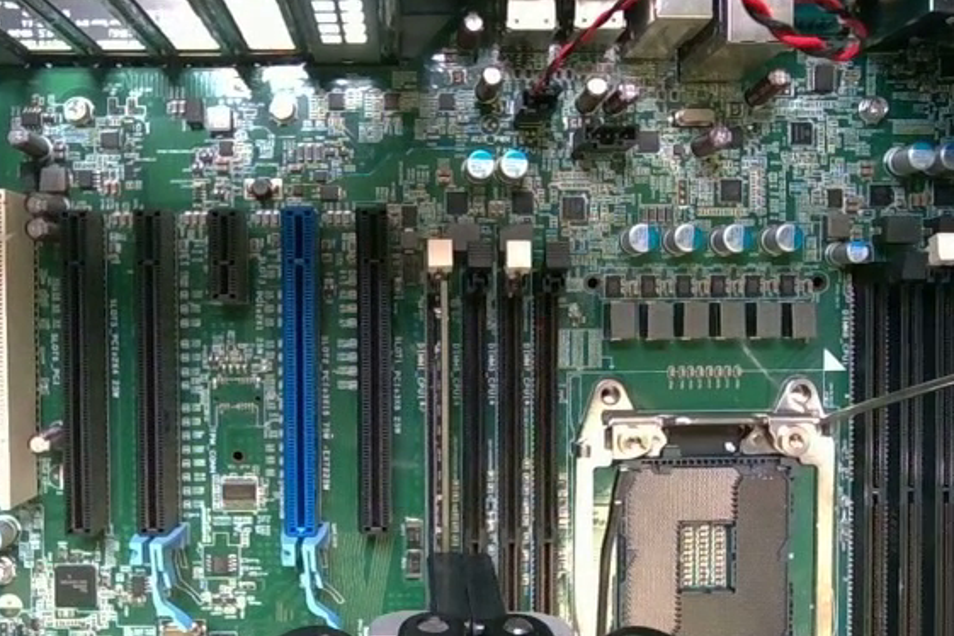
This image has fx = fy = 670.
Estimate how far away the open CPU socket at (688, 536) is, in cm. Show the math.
True span ~ 7.7 cm
Opposite edges: (573, 537), (833, 535)
Span in the image = sqrt((833 - 573)**2 + (537 - 535)**2) = 260 px
Distance from the camera = focal length * true span / span in the image = 670 * 7.7 / 260 = 19.8 cm
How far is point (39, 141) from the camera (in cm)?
18.5
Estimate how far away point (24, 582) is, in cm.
19.2
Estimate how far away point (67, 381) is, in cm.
18.5
